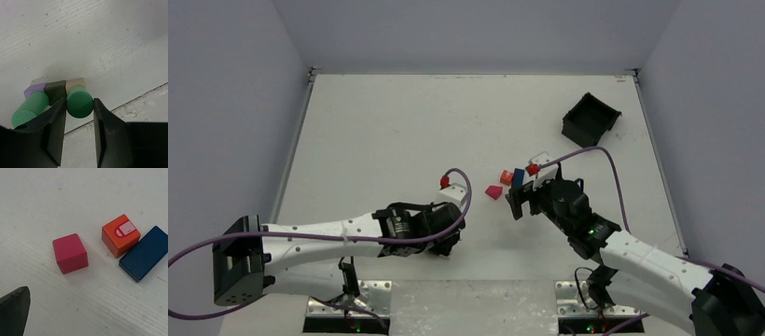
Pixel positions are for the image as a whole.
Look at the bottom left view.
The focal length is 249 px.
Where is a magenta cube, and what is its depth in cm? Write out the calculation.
Position in the image: (70, 253)
Opposite edges: (55, 258), (85, 248)
Apparent span = √((85 − 55)² + (258 − 248)²) = 32 px
Real span ≈ 2.9 cm
Depth = focal length × real span ÷ apparent span = 249 × 2.9 ÷ 32 = 22.6 cm
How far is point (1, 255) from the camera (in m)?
0.268
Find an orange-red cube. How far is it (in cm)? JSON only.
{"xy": [121, 235], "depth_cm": 24.7}
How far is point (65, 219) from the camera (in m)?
0.285
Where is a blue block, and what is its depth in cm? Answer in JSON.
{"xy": [147, 253], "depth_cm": 25.8}
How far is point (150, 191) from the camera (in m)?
0.300
